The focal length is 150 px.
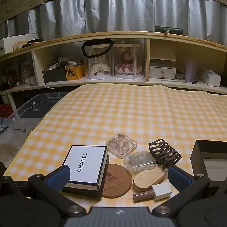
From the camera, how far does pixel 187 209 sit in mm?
50

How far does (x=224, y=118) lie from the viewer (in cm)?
52.6

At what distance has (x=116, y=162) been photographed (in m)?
0.37

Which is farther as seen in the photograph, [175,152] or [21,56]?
[21,56]

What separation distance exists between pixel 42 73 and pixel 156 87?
28.90 inches

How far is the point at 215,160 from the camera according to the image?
0.35 meters

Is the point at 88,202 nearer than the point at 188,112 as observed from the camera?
Yes

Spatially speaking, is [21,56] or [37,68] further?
[21,56]

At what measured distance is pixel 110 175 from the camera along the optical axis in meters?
0.33

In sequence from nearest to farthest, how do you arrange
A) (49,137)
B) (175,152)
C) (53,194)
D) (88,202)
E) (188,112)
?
(53,194) → (88,202) → (175,152) → (49,137) → (188,112)

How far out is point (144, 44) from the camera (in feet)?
2.35

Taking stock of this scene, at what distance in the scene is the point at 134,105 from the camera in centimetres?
61.4

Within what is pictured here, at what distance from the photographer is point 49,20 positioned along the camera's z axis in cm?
93.7

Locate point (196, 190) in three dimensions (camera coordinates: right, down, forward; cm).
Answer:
(4.7, 4.3, 6.6)

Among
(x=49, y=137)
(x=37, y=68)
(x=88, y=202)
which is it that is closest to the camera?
(x=88, y=202)

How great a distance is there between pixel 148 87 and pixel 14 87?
0.98 meters

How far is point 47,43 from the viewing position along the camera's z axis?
0.74 metres

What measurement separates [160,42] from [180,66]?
0.23 m

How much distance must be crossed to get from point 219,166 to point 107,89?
600 millimetres

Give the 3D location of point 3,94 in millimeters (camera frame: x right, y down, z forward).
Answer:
(-914, -187, 974)

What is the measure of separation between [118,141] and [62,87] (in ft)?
2.06

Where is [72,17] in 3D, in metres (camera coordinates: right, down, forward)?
(-0.307, -0.728, 0.916)

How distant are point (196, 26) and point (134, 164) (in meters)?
1.05
